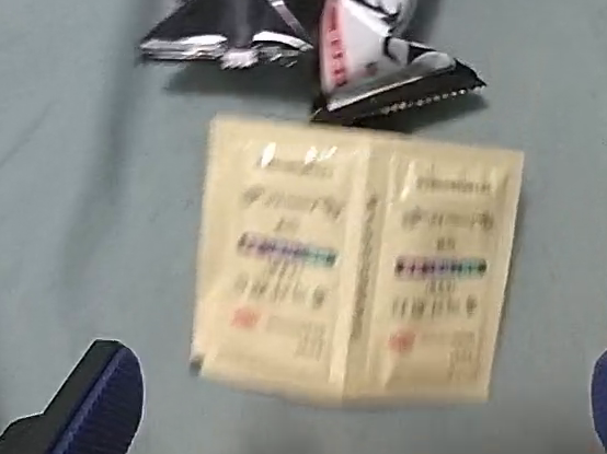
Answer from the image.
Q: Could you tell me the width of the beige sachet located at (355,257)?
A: The real-world width of the beige sachet located at (355,257) is close to 92 millimetres.
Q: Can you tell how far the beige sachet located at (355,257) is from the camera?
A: Measured from the camera, the beige sachet located at (355,257) is 186 millimetres away.
